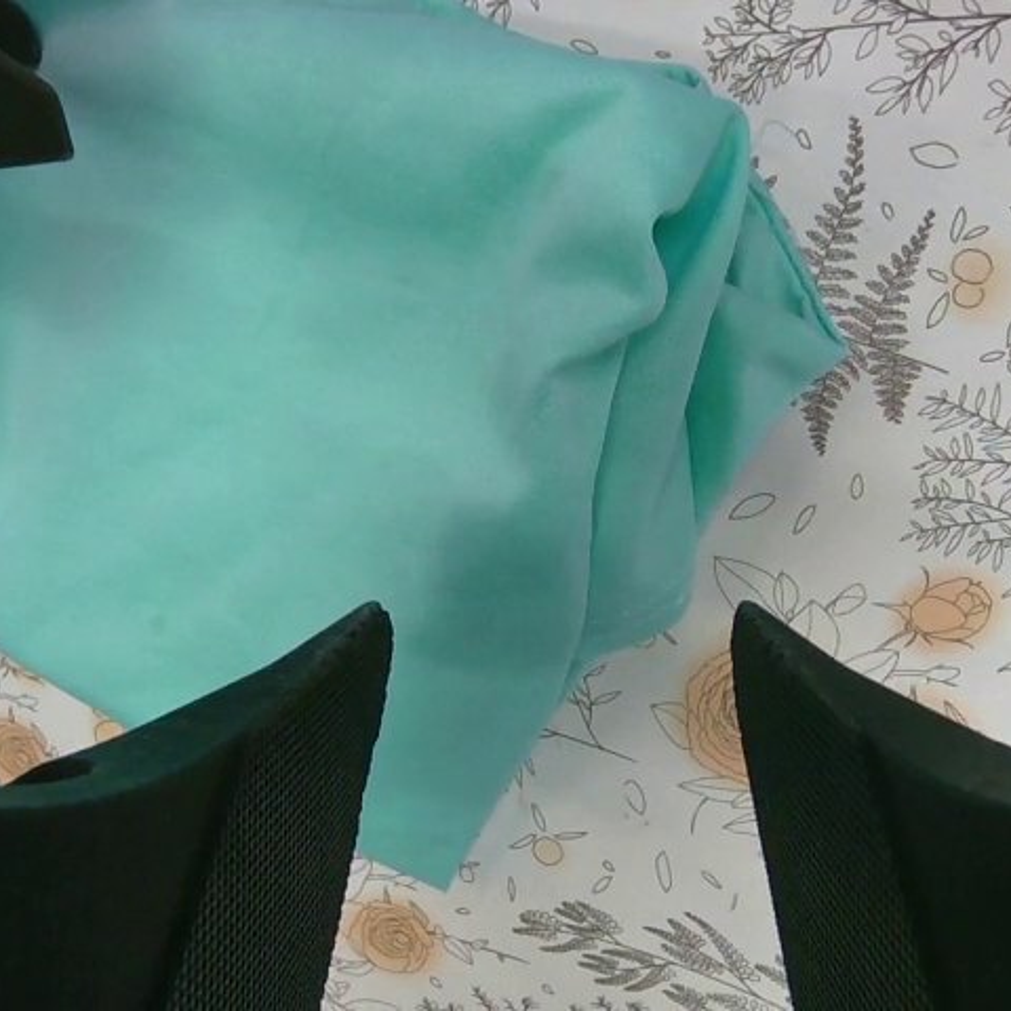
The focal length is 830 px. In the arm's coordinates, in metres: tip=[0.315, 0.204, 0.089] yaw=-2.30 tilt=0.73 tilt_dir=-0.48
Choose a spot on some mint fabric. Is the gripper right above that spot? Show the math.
Mint fabric: pixel (411, 306)
Spot straight below the gripper: (594, 575)
Offset right in the image ≈ -0.043 m
Offset up in the image ≈ 0.060 m
Image right, in the arm's axes = (cos(yaw), sin(yaw)) = (cos(-2.30), sin(-2.30)) = (-0.666, -0.746)
Image up, in the arm's axes = (-sin(yaw), cos(yaw)) = (0.746, -0.666)
Move = offset right · image right + offset up · image up = -0.043 · (-0.666, -0.746) + 0.060 · (0.746, -0.666) = (0.073, -0.008) m
Goal = tip + move = (0.315, 0.204) + (0.073, -0.008) = (0.388, 0.196) m
Distance to move = √(0.073² + (-0.008)²) = 0.073 m
Lined up (within 0.02 m)? 0.073 ≥ 0.02, so no
